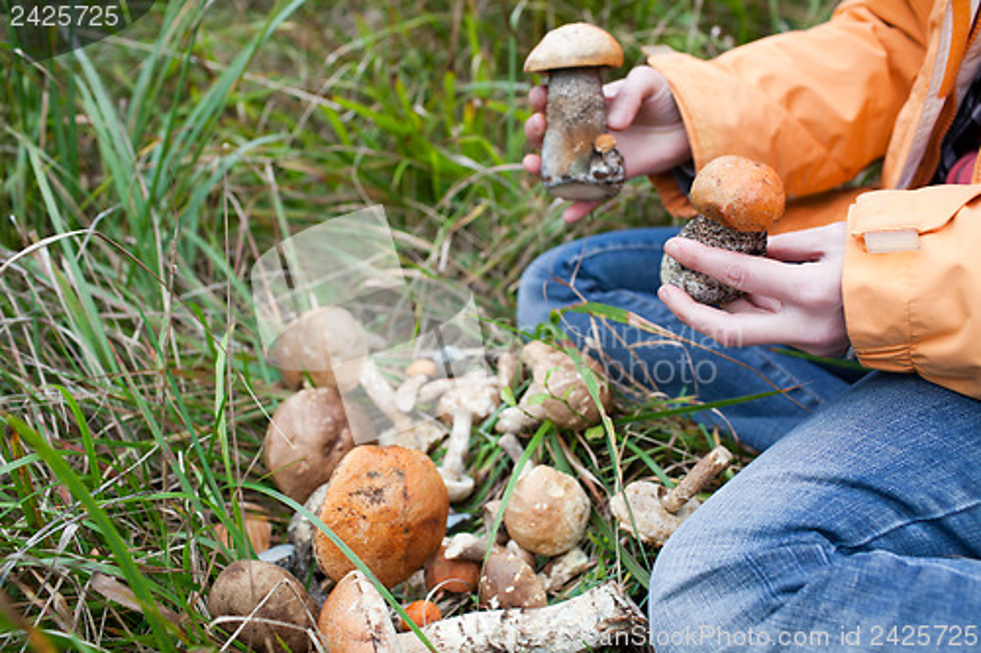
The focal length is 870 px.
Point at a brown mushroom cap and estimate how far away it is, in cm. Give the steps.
Position in the image: (383, 512)
Edge pixels: (338, 579), (420, 452)
Size in the image = √((420 − 338)² + (579 − 452)²) = 151 px
True size ≈ 9.8 cm
Depth = focal length × true size ÷ size in the image = 870 × 9.8 ÷ 151 = 56.5 cm
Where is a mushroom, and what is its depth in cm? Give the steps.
Position in the image: (487, 626)
Edge pixels: (318, 622), (644, 622)
Size in the image = 644 − 318 = 326 px
True size ≈ 20.2 cm
Depth = focal length × true size ÷ size in the image = 870 × 20.2 ÷ 326 = 53.9 cm
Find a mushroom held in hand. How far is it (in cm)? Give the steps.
Position in the image: (577, 112)
Edge pixels: (571, 24), (583, 199)
Size in the image = √((583 − 571)² + (199 − 24)²) = 175 px
True size ≈ 13.5 cm
Depth = focal length × true size ÷ size in the image = 870 × 13.5 ÷ 175 = 67.1 cm
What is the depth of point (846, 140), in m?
0.707
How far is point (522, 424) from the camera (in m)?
0.707
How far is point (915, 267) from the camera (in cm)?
50.3
